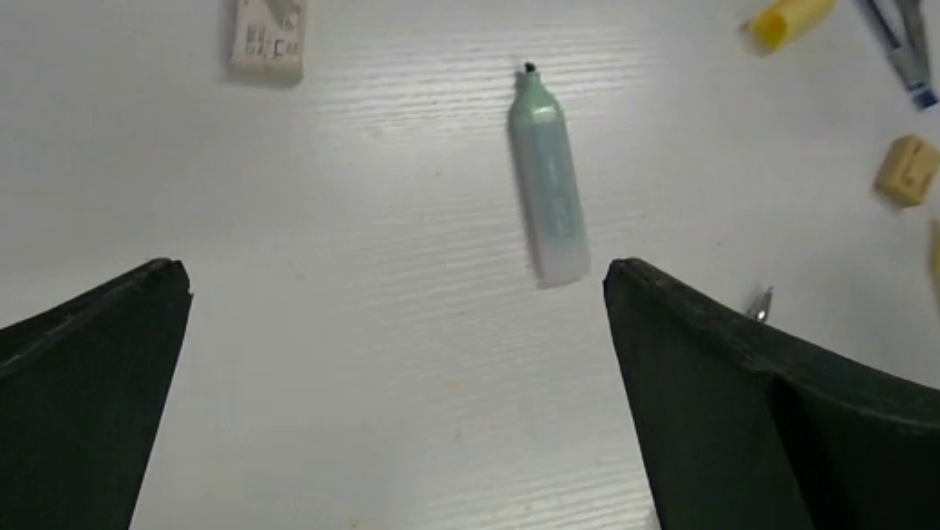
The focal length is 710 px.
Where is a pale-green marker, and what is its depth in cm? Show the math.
Position in the image: (548, 183)
Edge pixels: (525, 66), (567, 283)
Span in the image = sqrt((567 - 525)^2 + (283 - 66)^2) = 221 px
Physical span ≈ 10.4 cm
Distance = focal length * physical span / span in the image = 710 * 10.4 / 221 = 33.4 cm
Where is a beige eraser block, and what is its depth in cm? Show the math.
Position in the image: (913, 161)
Edge pixels: (894, 200), (924, 140)
Span in the image = sqrt((924 - 894)^2 + (200 - 140)^2) = 67 px
Physical span ≈ 3.6 cm
Distance = focal length * physical span / span in the image = 710 * 3.6 / 67 = 38.1 cm
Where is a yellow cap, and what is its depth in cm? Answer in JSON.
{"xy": [808, 4], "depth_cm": 36.1}
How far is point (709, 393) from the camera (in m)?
0.10
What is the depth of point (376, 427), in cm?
30.7
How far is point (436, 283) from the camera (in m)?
0.32
